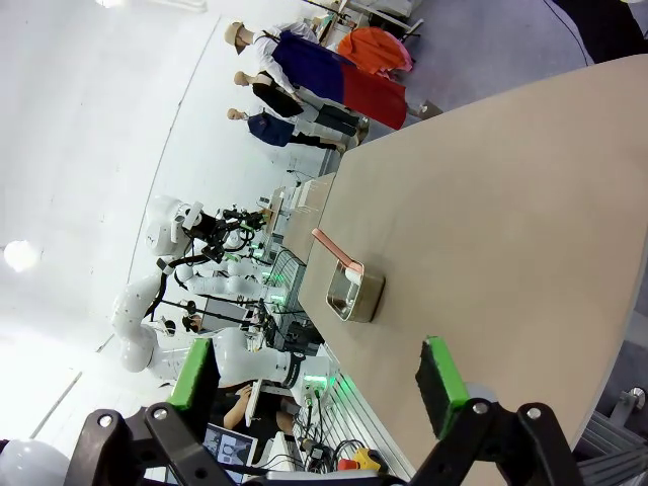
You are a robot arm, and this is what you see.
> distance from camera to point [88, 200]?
4.149 m
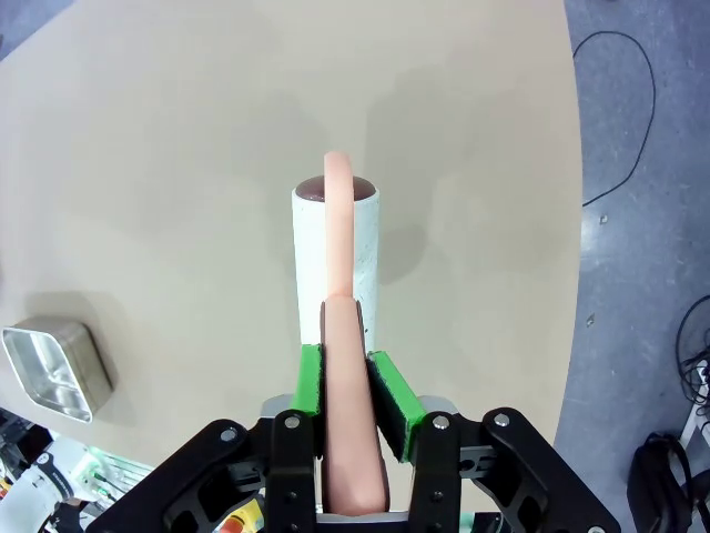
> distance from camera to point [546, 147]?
0.253 m
